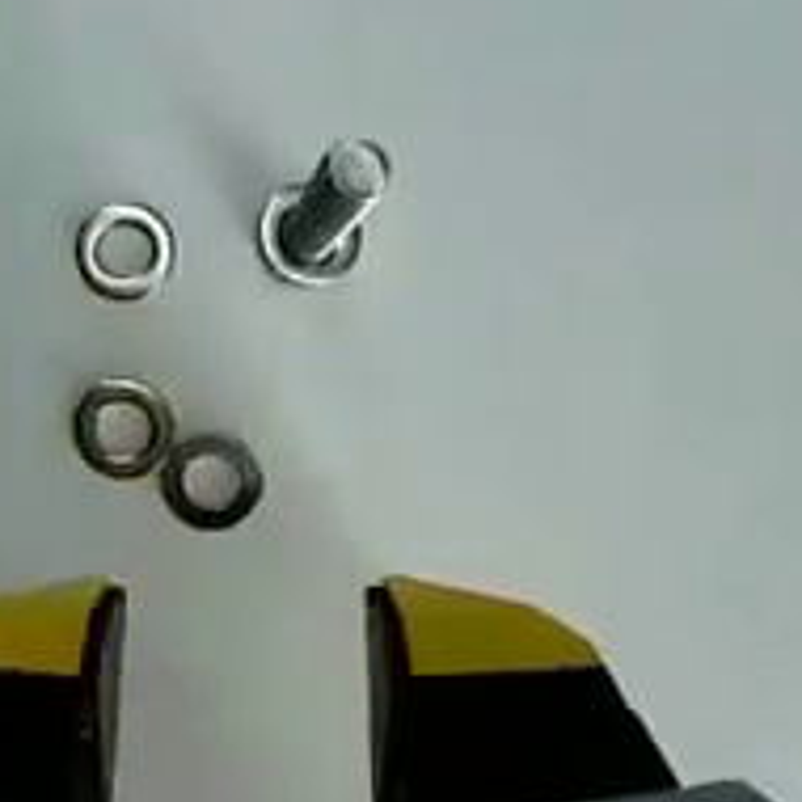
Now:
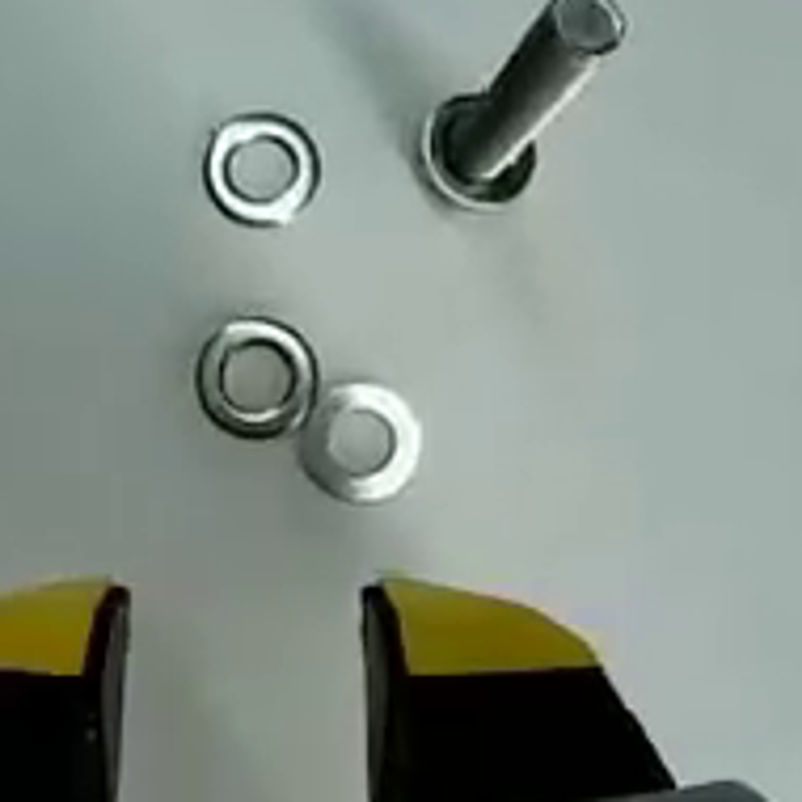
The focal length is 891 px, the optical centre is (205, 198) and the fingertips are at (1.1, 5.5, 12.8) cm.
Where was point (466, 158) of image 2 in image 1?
[297, 244]
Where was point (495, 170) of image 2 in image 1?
[324, 253]
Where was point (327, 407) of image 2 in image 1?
[183, 453]
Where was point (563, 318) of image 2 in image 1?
[396, 375]
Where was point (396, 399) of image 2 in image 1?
[244, 446]
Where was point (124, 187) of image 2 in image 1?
[7, 267]
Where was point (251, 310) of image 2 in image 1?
[117, 371]
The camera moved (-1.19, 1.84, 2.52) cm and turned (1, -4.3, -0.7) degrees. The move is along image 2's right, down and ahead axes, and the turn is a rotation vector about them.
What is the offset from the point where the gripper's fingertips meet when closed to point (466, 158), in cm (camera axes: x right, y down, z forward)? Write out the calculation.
In image 1: (297, 244)
Lens distortion: small
Without the rotation = (297, 244) rotated by (-1, 4.3, 0.7) degrees = (365, 262)
Shift in y = 262 - 158 = 104 px
Pixels from centre = 262 - 198 = 64 px
Depth = (focal length · move down - pixels from centre · move ahead) / shift = (891 · 1.84 - 64 · 2.52) / 104 = (1639.44 - 161.28) / 104 = 1478.16 / 104 = 14.2 cm
Right of the camera ≈ 4.3 cm
Down from the camera ≈ -0.7 cm
Offset = (right, down, depth) - fingertips = (4.3, -0.7, 14.2) - (1.1, 5.5, 12.8) = (3.2, -6.2, 1.4) cm
Would closing now pinch that exact spot? no
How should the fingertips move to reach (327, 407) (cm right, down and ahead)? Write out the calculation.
In image 1: (183, 453)
Lens distortion: small
Without the rotation = (183, 453) rotated by (-1, 4.3, 0.7) degrees = (247, 470)
Shift in x = 247 - 327 = -80 px
Pixels from centre = 247 - 205 = 42 px
Depth = (focal length · move right - pixels from centre · move ahead) / shift = (891 · (-1.19) - 42 · 2.52) / (-80) = (-1060.29 - 105.84) / (-80) = -1166.13 / (-80) = 14.6 cm
Right of the camera = (x - centre x) · depth / focal length = (327 - 205) · 14.6 / 891 = 2.0 cm
Down from the camera = (y - centre y) · depth / focal length = (407 - 198) · 14.6 / 891 = 3.4 cm
Offset = (right, down, depth) - fingertips = (2.0, 3.4, 14.6) - (1.1, 5.5, 12.8) = (0.9, -2.1, 1.8) cm
Would closing now pinch that exact spot? no
